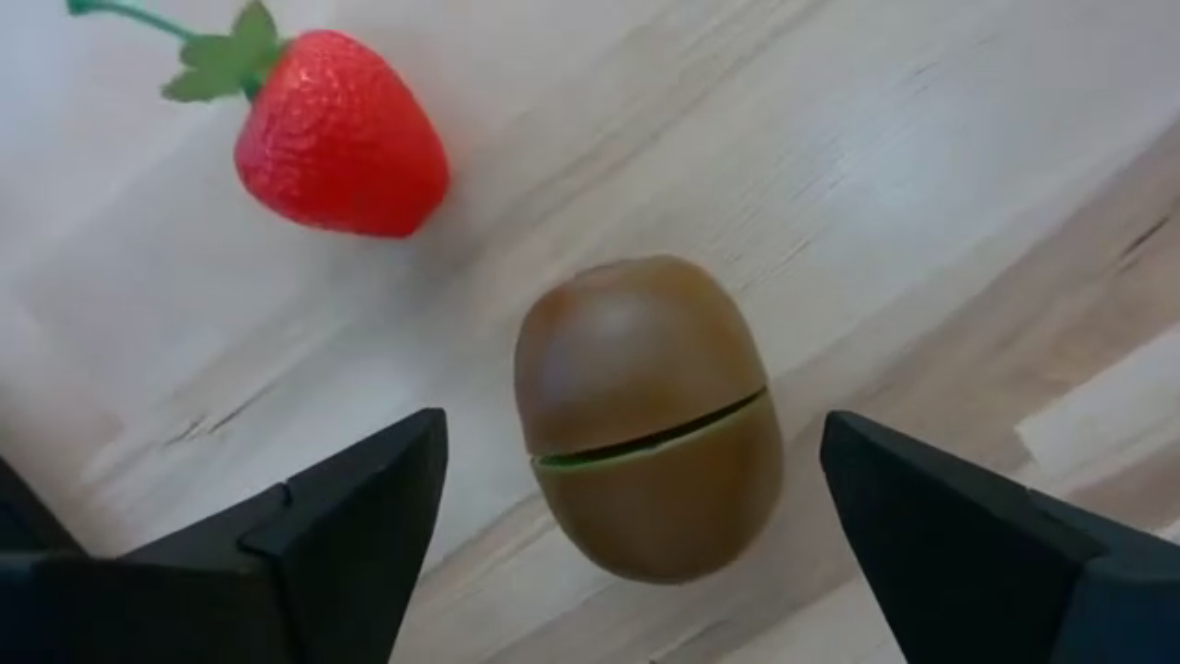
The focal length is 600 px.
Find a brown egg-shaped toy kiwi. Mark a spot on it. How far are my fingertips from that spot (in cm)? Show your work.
Where the fingertips would meet: at (650, 442), depth ≈ 11.0 cm
Brown egg-shaped toy kiwi: at (646, 419), depth ≈ 10.7 cm
Forward = object depth - fingertip depth = 10.7 - 11.0 = -0.3 cm
Right of the fingertips ≈ -0.1 cm
Down from the fingertips ≈ -0.4 cm
Distance = sqrt(forward^2 + right^2 + down^2) = sqrt((-0.3)^2 + (-0.1)^2 + (-0.4)^2) = 0.5 cm
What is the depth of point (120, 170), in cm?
14.5
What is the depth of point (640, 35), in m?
0.136
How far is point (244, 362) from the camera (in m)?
0.151
